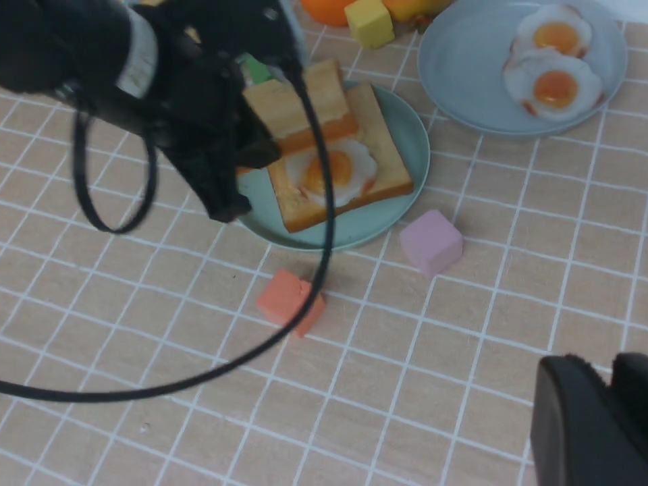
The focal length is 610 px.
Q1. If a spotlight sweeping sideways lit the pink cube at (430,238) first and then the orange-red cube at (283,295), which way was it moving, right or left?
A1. left

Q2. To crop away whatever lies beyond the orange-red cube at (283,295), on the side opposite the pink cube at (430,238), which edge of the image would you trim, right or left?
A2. left

